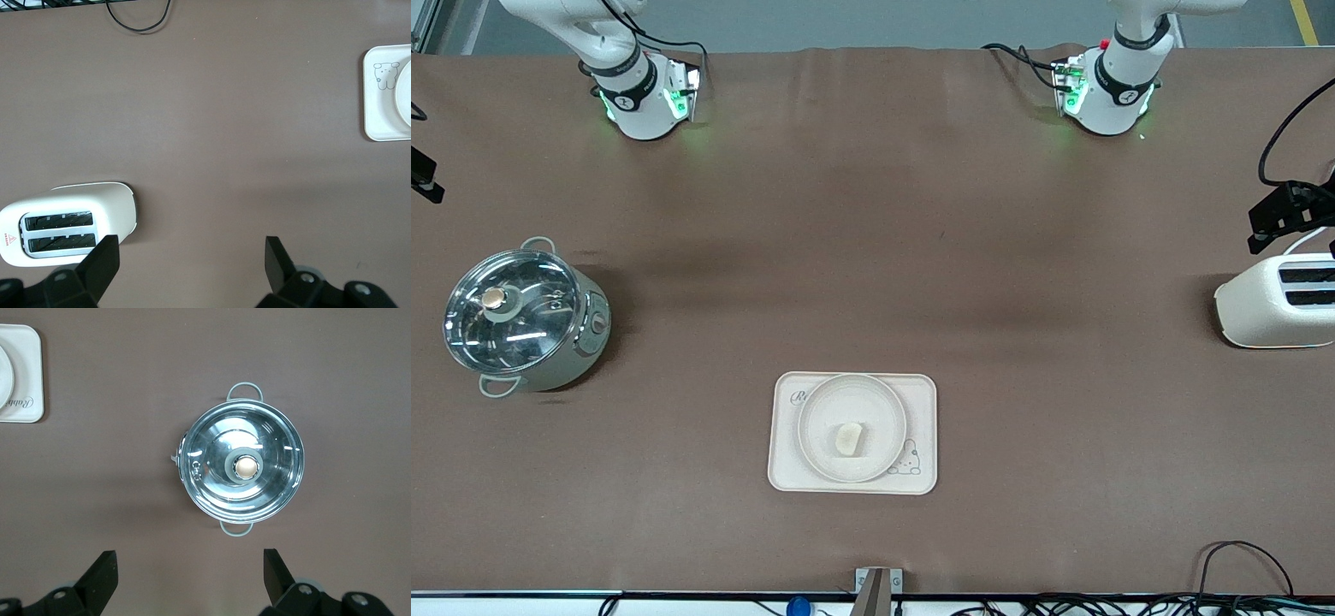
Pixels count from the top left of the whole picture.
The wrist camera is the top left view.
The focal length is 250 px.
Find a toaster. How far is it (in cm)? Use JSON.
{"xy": [70, 221], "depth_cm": 49.3}
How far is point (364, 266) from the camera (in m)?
0.61
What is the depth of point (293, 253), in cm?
61.3
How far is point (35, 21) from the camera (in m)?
0.60
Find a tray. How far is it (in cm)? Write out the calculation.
Position in the image: (378, 103)
Edges: (387, 46), (387, 140)
Size in pixels = 140 − 46 = 94 px
Actual size ≈ 22.0 cm
Depth = focal length × actual size ÷ size in pixels = 250 × 22.0 ÷ 94 = 58.5 cm
